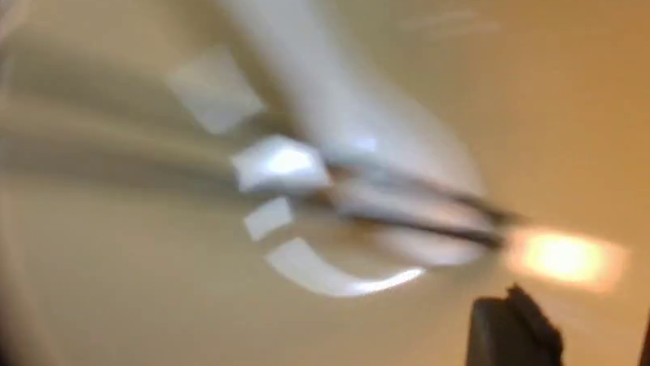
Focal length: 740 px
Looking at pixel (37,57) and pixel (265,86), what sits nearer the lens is pixel (37,57).
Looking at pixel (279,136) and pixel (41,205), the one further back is pixel (279,136).
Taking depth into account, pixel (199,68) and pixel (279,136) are 1.6 inches apart.
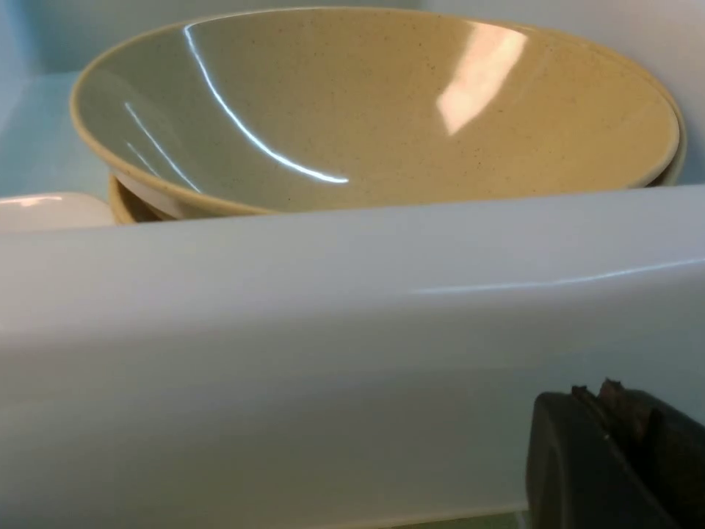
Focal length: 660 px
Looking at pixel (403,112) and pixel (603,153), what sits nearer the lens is pixel (603,153).
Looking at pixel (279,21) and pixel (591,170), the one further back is pixel (279,21).
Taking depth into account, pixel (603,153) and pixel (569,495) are 8.3 inches apart.
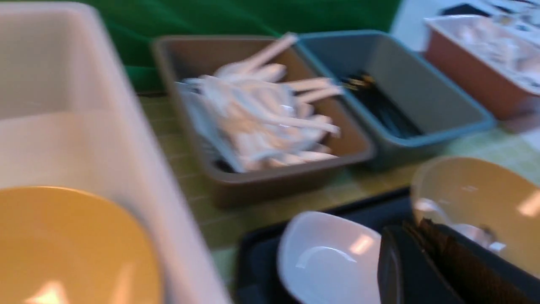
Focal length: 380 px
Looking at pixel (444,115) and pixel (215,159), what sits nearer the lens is pixel (215,159).
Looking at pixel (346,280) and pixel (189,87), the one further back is pixel (189,87).
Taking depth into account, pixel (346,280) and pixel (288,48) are 15.7 inches apart.
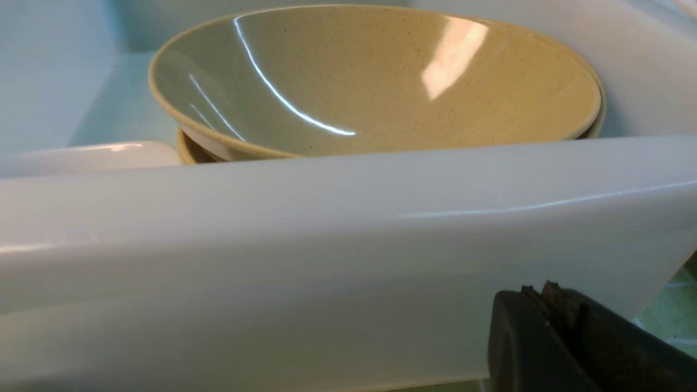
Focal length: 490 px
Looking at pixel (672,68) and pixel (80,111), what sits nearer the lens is pixel (672,68).
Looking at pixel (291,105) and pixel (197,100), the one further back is pixel (291,105).
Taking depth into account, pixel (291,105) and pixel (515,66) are 5.7 inches apart.
